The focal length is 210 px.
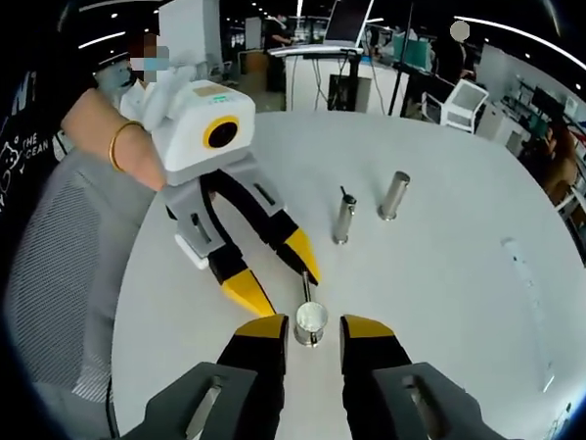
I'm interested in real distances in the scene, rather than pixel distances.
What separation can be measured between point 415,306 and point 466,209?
21.3cm

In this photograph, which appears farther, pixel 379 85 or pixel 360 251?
pixel 379 85

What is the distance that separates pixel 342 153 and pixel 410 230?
0.598 ft

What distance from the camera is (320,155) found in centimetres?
33.7

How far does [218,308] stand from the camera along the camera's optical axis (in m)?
0.18

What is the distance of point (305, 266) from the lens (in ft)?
0.53

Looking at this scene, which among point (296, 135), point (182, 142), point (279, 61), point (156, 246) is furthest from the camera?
point (279, 61)

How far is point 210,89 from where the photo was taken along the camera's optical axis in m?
0.11

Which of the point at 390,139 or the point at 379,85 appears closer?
the point at 390,139

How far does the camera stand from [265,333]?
84mm

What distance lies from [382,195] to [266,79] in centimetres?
370.3

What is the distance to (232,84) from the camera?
3175 mm

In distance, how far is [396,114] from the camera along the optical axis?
1.76 meters

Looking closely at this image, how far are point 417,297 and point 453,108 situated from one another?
2.17 meters

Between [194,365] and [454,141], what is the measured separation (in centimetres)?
71.2

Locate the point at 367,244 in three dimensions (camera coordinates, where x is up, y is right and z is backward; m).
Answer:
(-0.027, 0.083, -0.221)

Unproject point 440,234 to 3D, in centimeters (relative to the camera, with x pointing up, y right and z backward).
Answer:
(-1.9, 19.7, -22.5)

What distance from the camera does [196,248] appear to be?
0.418 ft

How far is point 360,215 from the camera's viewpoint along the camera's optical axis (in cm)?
25.0

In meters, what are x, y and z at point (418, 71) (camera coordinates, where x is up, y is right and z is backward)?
(1.223, 0.991, -1.119)

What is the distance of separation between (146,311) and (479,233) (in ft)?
1.51

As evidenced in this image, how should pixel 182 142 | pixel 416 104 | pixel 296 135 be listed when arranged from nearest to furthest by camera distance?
pixel 182 142
pixel 296 135
pixel 416 104

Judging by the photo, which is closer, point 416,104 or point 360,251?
point 360,251
